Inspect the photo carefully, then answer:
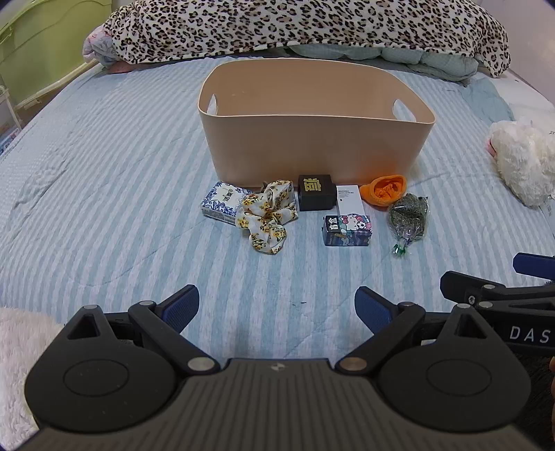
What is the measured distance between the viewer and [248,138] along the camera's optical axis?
26.1cm

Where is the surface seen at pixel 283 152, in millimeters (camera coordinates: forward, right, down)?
(279, 5, -81)

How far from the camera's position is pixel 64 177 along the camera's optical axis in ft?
1.177

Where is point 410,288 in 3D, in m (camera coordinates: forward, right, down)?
(0.249, 0.142, 0.068)

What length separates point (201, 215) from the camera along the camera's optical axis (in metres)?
0.308

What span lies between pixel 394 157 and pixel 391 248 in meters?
0.114

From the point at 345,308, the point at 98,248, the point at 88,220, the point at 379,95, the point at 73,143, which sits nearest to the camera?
the point at 345,308

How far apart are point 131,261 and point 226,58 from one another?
673mm

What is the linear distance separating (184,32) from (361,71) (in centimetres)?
59.9

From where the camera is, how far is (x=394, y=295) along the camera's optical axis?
246 mm

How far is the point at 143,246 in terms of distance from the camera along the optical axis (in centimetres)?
27.9

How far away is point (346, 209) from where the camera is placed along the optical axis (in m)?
0.294

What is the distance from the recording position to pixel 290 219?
0.298 meters

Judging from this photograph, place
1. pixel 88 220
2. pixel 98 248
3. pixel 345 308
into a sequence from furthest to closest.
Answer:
pixel 88 220
pixel 98 248
pixel 345 308

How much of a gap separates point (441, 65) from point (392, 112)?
56.0 centimetres

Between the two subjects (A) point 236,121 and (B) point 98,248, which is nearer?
(A) point 236,121

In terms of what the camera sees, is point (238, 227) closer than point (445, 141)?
Yes

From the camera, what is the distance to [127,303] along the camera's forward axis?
23.7 cm

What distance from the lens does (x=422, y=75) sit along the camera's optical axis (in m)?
0.666

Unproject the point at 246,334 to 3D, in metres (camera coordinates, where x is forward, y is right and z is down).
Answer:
(0.225, -0.030, 0.100)

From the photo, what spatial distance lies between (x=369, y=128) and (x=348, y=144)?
0.031 meters

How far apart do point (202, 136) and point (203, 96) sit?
12.8 cm

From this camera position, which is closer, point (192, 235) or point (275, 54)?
point (192, 235)
